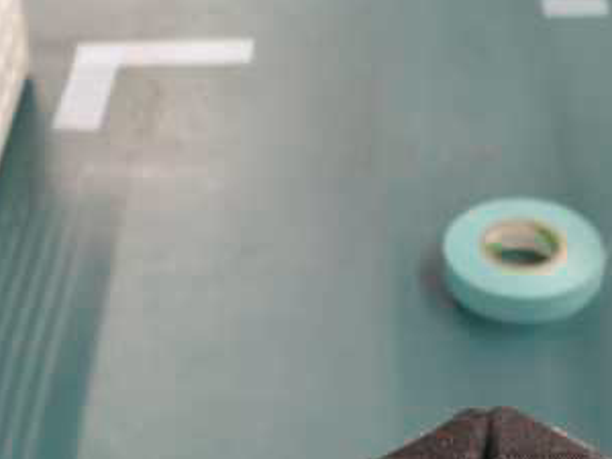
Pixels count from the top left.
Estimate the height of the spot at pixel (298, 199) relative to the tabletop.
About 0.0 centimetres.
